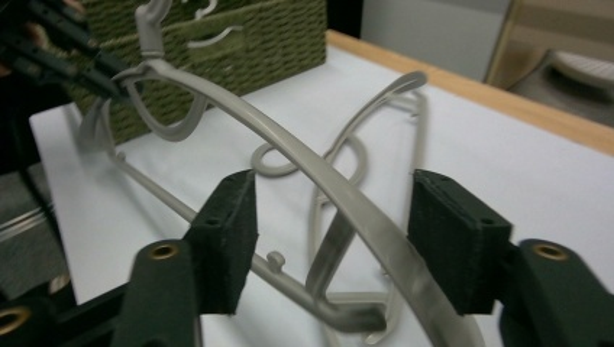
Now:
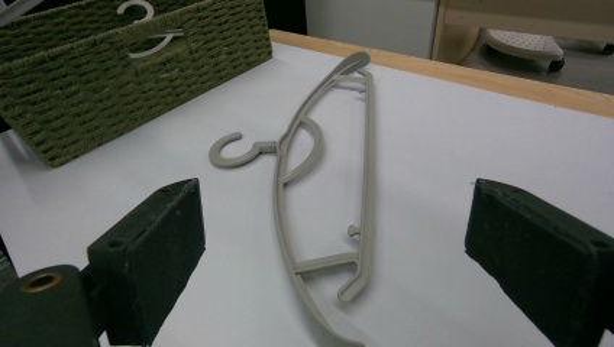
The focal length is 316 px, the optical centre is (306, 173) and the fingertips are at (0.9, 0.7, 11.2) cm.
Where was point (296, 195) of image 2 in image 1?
[332, 218]
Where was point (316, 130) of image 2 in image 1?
[361, 150]
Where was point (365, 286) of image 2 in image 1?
[391, 332]
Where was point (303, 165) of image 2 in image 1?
[345, 185]
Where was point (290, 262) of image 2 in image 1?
[319, 292]
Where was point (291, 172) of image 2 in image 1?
[331, 192]
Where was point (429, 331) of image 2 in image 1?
out of view
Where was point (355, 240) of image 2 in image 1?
[387, 279]
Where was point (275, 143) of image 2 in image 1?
[318, 158]
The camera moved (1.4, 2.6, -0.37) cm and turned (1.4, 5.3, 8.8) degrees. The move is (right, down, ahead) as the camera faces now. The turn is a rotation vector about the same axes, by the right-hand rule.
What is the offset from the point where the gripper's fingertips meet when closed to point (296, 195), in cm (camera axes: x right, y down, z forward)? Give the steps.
Same point in image 1: (332, 218)
Lens distortion: small
With the camera's turn undone = (332, 218) rotated by (-1.4, -5.3, -8.8) degrees = (310, 223)
Parallax in y = 223 - 195 = 28 px
Pixels from centre = 223 - 173 = 50 px
Depth = (focal length * move down - pixels from centre * move ahead) / parallax = (316 * 2.6 - 50 * (-0.37)) / 28 = (821.6 - (-18.5)) / 28 = 840.1 / 28 = 30.0 cm
Right of the camera = (x - centre x) * depth / focal length = (296 - 306) * 30.0 / 316 = -0.9 cm
Down from the camera = (y - centre y) * depth / focal length = (195 - 173) * 30.0 / 316 = 2.1 cm
Offset = (right, down, depth) - fingertips = (-0.9, 2.1, 30.0) - (0.9, 0.7, 11.2) = (-1.8, 1.4, 18.8) cm
Between the fingers? no
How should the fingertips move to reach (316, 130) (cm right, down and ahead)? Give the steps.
Same point in image 1: (361, 150)
Lens distortion: small
With the camera's turn undone = (361, 150) rotated by (-1.4, -5.3, -8.8) degrees = (328, 152)
Parallax in y = 152 - 130 = 22 px
Pixels from centre = 152 - 173 = -21 px
Depth = (focal length * move down - pixels from centre * move ahead) / parallax = (316 * 2.6 - (-21) * (-0.37)) / 22 = (821.6 - 7.77) / 22 = 813.83 / 22 = 37.0 cm
Right of the camera = (x - centre x) * depth / focal length = (316 - 306) * 37.0 / 316 = 1.2 cm
Down from the camera = (y - centre y) * depth / focal length = (130 - 173) * 37.0 / 316 = -5.0 cm
Offset = (right, down, depth) - fingertips = (1.2, -5.0, 37.0) - (0.9, 0.7, 11.2) = (0.3, -5.7, 25.8) cm
Between the fingers? no
